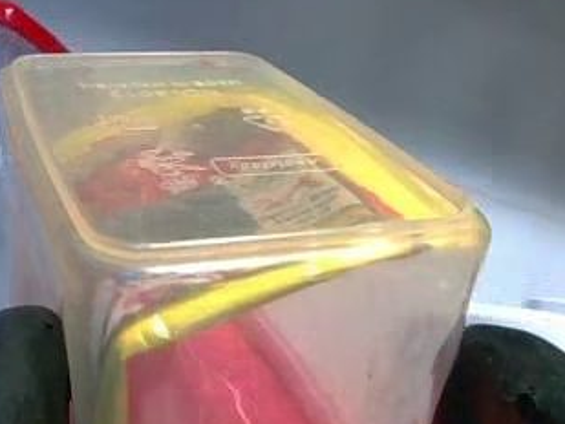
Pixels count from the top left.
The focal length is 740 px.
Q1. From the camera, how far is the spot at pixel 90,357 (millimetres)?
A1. Looks like 76 millimetres.

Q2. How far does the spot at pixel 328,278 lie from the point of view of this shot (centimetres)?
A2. The spot at pixel 328,278 sits about 8.1 centimetres away.

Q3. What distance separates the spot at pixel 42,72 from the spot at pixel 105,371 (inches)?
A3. Estimated: 3.1 inches.

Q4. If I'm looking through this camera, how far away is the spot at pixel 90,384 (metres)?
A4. About 0.077 metres from the camera.

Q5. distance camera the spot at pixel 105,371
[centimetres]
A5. That's 7.5 centimetres.

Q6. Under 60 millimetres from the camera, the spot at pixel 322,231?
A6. No

